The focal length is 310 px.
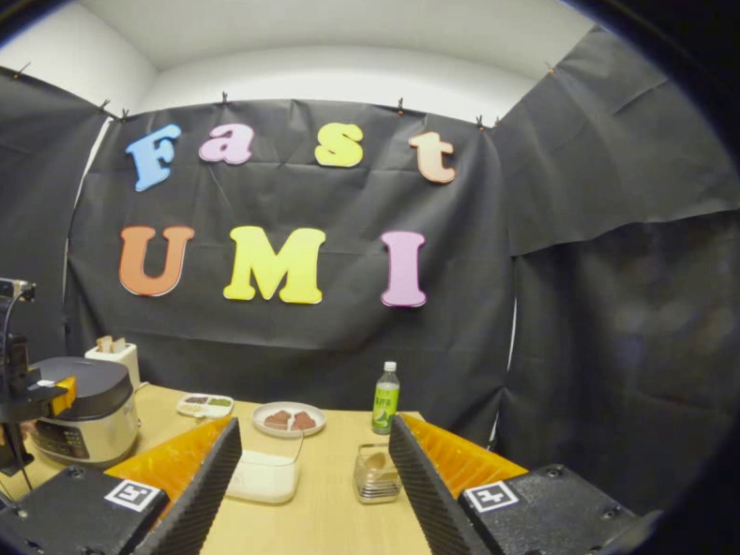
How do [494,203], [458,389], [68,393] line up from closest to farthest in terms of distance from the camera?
[68,393]
[458,389]
[494,203]

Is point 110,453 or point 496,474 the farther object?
point 110,453

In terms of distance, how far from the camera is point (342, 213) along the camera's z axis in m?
1.087

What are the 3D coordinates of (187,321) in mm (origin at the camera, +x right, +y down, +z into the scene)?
(-631, 165, 902)

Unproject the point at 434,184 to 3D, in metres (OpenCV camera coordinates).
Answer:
(0.271, -0.423, 1.145)

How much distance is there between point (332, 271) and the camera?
1.047m

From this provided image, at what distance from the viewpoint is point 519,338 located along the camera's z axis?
1022 millimetres

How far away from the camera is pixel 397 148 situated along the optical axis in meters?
1.153

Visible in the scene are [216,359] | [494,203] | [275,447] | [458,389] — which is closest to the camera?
[275,447]

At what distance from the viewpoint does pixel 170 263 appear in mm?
915

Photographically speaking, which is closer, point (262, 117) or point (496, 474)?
point (496, 474)

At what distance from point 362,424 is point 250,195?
0.952 metres

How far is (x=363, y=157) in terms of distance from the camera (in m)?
1.120

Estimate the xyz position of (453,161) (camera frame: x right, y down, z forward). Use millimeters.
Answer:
(376, -560, 1175)

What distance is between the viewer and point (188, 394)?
765mm

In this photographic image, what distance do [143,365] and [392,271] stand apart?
993mm

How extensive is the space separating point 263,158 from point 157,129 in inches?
22.00

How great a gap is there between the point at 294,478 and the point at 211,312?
2.418 feet

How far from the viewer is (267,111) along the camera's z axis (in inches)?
41.53

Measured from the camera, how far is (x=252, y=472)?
13.97 inches

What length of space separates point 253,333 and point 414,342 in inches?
22.12

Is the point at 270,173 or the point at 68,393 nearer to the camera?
the point at 68,393

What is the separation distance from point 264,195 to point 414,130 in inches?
28.52
